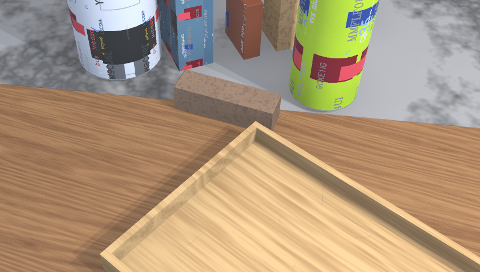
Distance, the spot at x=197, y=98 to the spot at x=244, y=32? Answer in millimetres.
75
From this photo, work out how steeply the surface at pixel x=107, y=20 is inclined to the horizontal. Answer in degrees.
90
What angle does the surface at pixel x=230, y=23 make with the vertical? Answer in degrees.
0
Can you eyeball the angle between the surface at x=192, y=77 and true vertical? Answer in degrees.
90
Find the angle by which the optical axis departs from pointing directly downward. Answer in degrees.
43
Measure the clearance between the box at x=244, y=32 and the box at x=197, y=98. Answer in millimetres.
51
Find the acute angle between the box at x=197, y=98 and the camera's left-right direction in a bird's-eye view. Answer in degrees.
19
